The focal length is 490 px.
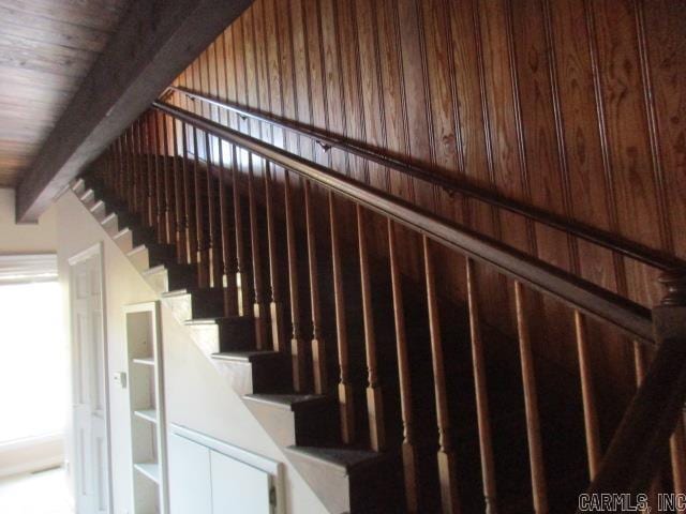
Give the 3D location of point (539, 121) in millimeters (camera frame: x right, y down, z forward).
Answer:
(755, -520, 1875)

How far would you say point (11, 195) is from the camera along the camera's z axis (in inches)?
187

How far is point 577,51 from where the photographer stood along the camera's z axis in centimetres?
175

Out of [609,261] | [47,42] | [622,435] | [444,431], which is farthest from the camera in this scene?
[47,42]

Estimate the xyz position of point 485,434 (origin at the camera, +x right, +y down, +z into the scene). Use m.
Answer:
(0.33, 0.41, 1.13)

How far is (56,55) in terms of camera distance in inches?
97.7

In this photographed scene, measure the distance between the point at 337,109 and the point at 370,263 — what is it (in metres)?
0.90

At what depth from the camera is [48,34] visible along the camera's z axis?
7.52 ft

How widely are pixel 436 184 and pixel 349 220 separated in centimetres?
76

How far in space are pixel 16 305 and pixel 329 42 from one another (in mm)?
4622

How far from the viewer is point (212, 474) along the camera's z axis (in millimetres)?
2207

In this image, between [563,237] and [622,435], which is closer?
[622,435]

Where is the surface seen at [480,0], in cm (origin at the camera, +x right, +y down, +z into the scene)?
(57, -107, 204)

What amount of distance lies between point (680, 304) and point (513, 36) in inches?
57.0

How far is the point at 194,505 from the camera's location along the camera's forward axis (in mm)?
2357

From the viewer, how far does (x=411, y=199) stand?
2361 millimetres

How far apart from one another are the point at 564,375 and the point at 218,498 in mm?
1555

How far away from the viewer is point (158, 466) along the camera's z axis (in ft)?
9.29

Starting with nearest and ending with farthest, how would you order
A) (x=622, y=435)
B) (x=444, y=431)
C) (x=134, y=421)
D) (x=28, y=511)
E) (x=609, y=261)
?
(x=622, y=435), (x=444, y=431), (x=609, y=261), (x=134, y=421), (x=28, y=511)

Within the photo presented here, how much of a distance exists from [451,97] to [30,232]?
14.9 feet

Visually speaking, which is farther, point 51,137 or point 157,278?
point 51,137

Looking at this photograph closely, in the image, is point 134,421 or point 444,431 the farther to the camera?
point 134,421

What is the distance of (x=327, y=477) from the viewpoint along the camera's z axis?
1442 mm
